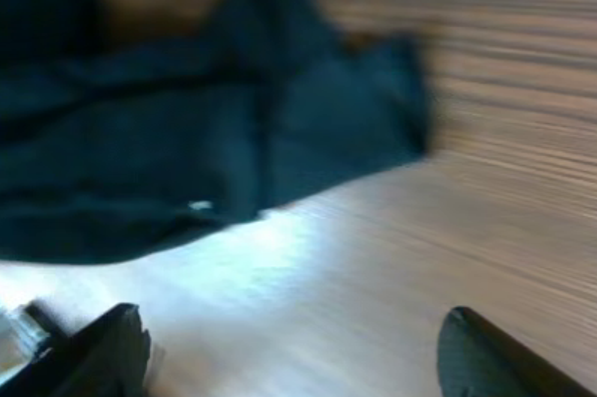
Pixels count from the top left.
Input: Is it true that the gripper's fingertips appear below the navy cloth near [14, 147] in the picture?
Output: Yes.
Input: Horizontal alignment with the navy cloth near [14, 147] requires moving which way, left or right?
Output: Left.
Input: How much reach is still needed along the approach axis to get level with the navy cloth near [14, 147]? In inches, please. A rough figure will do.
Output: About 7 in.
